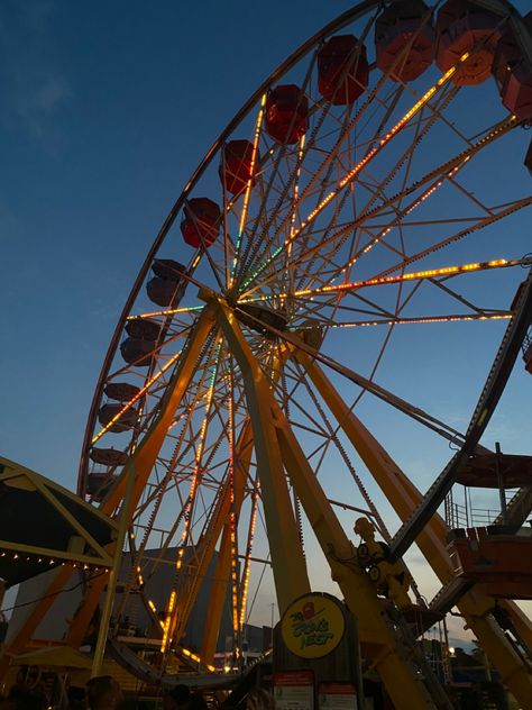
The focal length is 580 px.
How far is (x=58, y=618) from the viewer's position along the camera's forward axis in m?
24.3

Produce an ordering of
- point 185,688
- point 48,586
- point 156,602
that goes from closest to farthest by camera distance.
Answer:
point 185,688, point 48,586, point 156,602

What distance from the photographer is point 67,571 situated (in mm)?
10523

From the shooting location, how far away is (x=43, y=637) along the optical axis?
78.7ft

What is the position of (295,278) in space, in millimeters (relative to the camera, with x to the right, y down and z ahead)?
(661, -1708, 12883)

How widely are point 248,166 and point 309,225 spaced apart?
285 cm

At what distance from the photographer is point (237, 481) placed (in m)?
13.2

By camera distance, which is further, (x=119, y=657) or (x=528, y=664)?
(x=119, y=657)

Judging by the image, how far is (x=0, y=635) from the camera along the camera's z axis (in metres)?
18.0

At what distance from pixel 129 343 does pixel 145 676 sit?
855cm

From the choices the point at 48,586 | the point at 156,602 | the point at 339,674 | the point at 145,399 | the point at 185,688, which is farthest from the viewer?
the point at 156,602

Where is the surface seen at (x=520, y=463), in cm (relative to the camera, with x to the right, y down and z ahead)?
(447, 191, 1020)

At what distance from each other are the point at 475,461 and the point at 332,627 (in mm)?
7195

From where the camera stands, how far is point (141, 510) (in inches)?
481

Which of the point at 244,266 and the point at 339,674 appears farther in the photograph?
the point at 244,266

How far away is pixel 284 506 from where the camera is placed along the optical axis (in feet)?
26.4

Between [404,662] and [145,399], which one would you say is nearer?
[404,662]

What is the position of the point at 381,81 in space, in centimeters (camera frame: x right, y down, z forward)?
(192, -455, 966)

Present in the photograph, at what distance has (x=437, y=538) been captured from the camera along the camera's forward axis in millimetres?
9812

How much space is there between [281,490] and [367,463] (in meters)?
3.51

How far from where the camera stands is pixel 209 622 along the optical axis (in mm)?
13336

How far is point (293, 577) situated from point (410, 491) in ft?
14.2

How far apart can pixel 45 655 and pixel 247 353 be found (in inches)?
224
